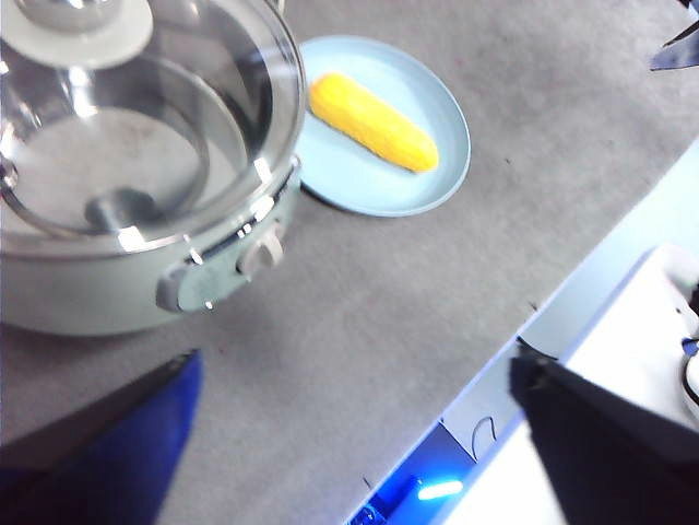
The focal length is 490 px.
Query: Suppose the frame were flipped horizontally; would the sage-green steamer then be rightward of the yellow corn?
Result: yes
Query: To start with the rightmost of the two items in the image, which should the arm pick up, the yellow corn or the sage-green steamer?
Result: the yellow corn
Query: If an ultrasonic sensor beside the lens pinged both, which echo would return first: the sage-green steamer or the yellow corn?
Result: the sage-green steamer
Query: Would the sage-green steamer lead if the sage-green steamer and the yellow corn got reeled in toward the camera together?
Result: yes
